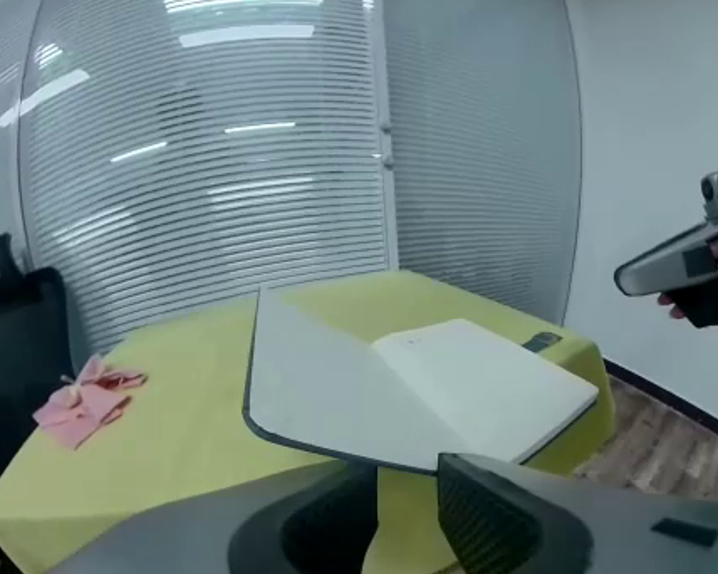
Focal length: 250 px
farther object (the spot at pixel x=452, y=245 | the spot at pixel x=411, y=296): The spot at pixel x=452, y=245
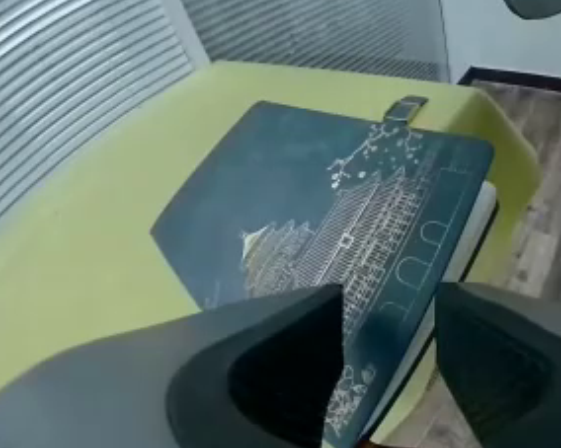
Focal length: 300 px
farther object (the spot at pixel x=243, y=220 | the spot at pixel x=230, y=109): The spot at pixel x=230, y=109
